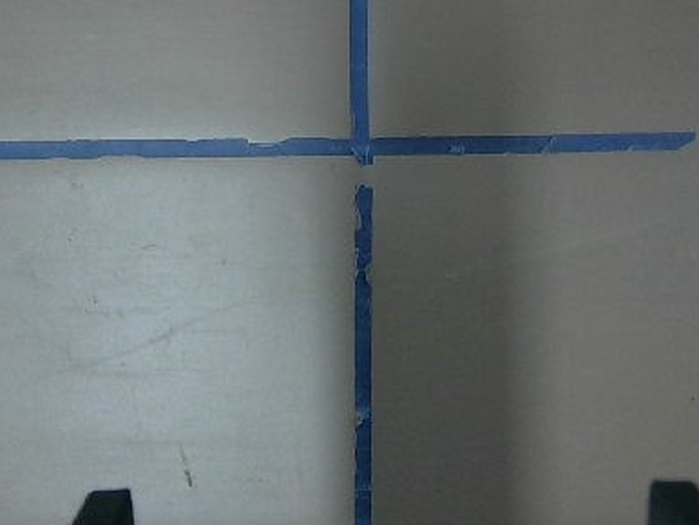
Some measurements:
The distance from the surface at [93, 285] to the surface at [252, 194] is 10 cm.
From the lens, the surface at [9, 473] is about 51 cm away.
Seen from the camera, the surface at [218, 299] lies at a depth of 48 cm.
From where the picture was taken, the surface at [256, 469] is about 51 cm away.
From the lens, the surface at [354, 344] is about 49 cm away.
